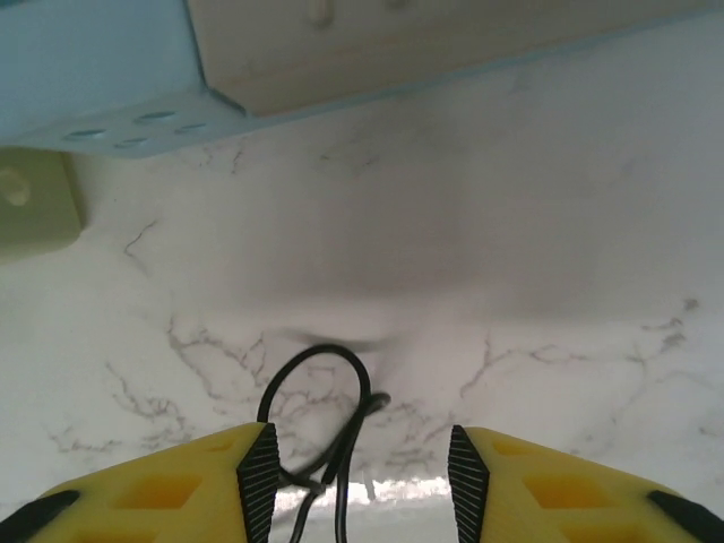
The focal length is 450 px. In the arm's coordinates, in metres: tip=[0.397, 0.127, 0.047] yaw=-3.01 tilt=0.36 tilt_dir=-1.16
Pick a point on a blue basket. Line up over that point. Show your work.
Blue basket: at (103, 68)
Going straight down, the gripper lands at: (377, 385)
Error right in the picture ≈ -0.017 m
Error up in the picture ≈ 0.059 m
Picture right, in the arm's axes = (cos(yaw), sin(yaw)) = (cos(-3.01), sin(-3.01)) = (-0.991, -0.131)
Picture up, in the arm's axes = (-sin(yaw), cos(yaw)) = (0.131, -0.991)
Move = error right × picture right + error up × picture up = -0.017 × (-0.991, -0.131) + 0.059 × (0.131, -0.991) = (0.025, -0.056) m
Goal = tip + move = (0.397, 0.127) + (0.025, -0.056) = (0.422, 0.071) m
Distance to move = √(0.025² + (-0.056)²) = 0.061 m
Already lined up (within 0.02 m)? 0.061 ≥ 0.02, so no
